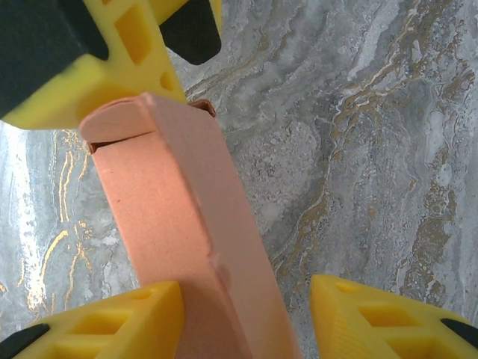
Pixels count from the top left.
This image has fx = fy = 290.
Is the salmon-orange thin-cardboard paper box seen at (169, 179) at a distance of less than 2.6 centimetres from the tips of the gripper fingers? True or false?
false
